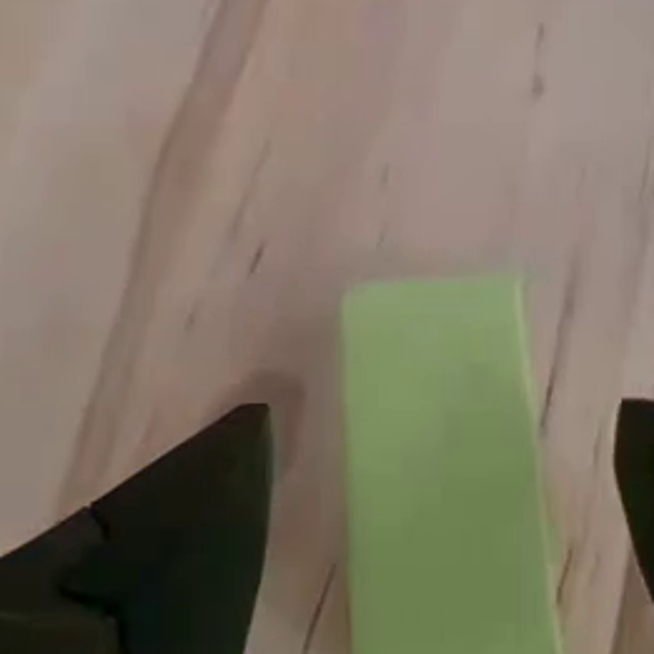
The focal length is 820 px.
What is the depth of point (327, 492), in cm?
13.8
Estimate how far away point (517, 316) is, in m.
0.13
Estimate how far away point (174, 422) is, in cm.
14.4
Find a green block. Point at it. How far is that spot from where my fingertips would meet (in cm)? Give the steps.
Where the fingertips would meet: pixel (455, 436), depth ~ 10.9 cm
Green block: pixel (434, 479), depth ~ 12.1 cm
Forward = object depth - fingertip depth = 12.1 - 10.9 = 1.2 cm
Right of the fingertips ~ -0.2 cm
Down from the fingertips ~ 0.9 cm
Straight-line distance = sqrt(forward**2 + right**2 + down**2) = sqrt(1.2**2 + (-0.2)**2 + 0.9**2) = 1.5 cm
